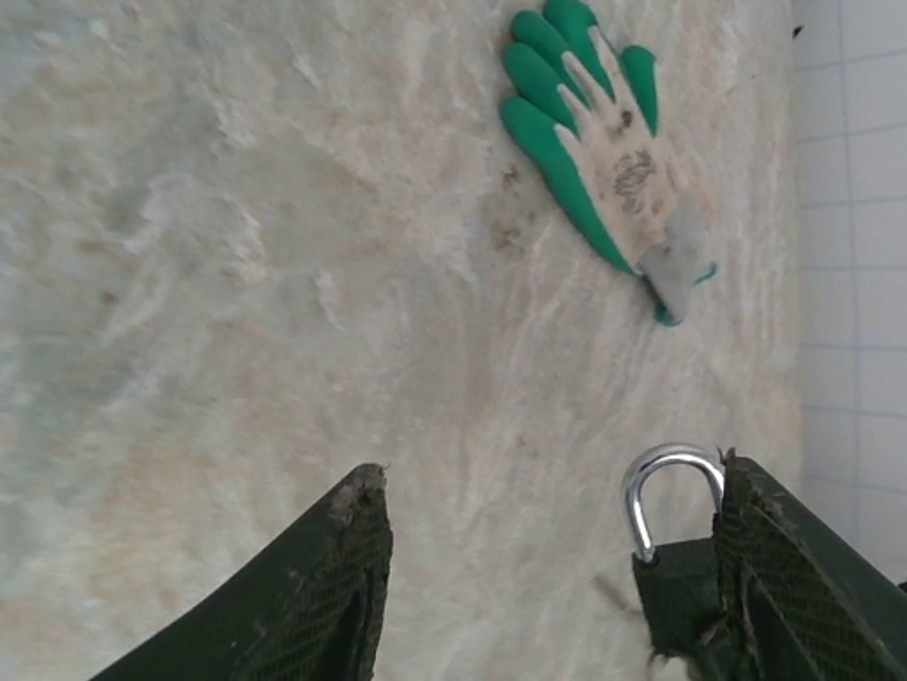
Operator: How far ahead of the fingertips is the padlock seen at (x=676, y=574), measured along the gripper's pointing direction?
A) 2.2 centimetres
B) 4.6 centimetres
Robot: B
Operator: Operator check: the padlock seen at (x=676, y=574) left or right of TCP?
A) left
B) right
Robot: B
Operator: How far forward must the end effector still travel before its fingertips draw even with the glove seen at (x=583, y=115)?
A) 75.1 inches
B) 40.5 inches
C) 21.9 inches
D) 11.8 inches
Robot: D
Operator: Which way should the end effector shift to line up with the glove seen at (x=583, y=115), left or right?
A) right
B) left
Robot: A
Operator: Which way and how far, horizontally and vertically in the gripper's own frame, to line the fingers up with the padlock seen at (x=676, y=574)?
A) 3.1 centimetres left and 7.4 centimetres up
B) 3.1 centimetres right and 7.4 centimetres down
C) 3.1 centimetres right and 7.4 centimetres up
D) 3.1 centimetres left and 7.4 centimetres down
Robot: B
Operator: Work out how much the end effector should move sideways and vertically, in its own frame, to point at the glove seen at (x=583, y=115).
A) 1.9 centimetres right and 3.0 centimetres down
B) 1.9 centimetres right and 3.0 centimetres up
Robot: A
